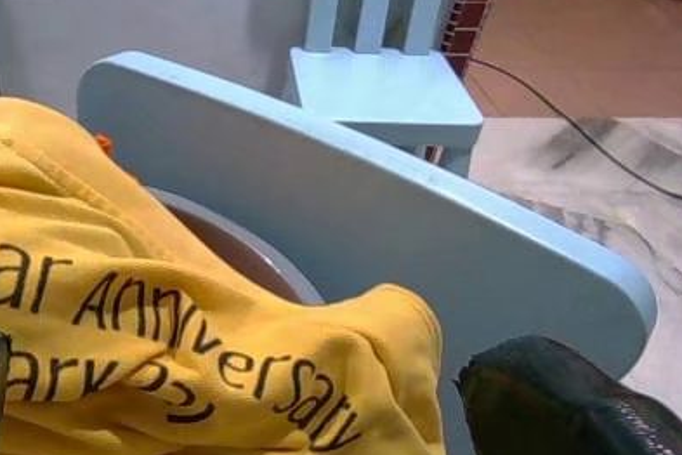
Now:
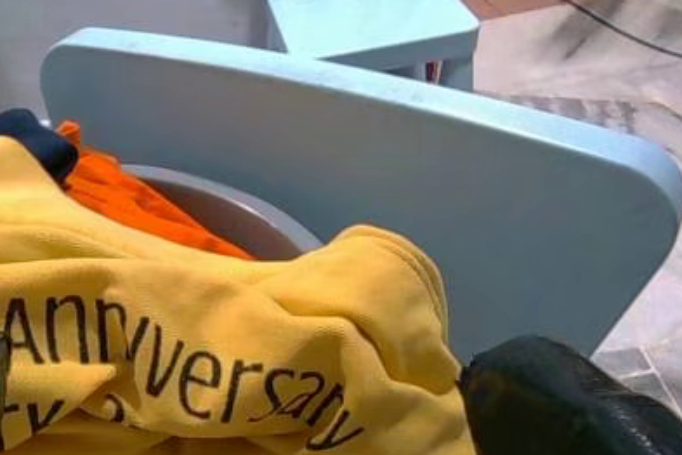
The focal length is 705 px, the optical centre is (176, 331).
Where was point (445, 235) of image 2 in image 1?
[434, 311]
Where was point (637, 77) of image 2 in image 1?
[615, 199]
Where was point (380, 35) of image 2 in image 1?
[392, 112]
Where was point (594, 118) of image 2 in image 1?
[573, 229]
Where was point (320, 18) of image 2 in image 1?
[338, 83]
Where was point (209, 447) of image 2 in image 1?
out of view
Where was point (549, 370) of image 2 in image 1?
on the gripper
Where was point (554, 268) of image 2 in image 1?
hidden
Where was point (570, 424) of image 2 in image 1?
on the gripper
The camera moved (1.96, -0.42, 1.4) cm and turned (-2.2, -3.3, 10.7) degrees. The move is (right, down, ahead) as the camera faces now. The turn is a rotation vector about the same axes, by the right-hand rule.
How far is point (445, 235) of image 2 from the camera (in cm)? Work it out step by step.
Same point in image 1: (434, 311)
Lens distortion: small
Corrected for the turn = (434, 311) rotated by (2.2, 3.3, -10.7) degrees = (471, 231)
Disparity in x = 471 − 445 = 26 px
Pixels from centre = 471 − 176 = 295 px
Depth = (focal length × move right − pixels from centre × move ahead) ÷ disparity = (705 × 1.96 − 295 × 1.4) ÷ 26 = (1381.8 − 413) ÷ 26 = 968.8 ÷ 26 = 37.3 cm
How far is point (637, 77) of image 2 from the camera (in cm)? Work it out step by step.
Same point in image 1: (615, 199)
Lens distortion: small
Corrected for the turn = (615, 199) rotated by (2.2, 3.3, -10.7) degrees = (641, 78)
Disparity in x = 641 − 637 = 4 px, too small to triangulate
Depth by eye ≈ 144.7 cm
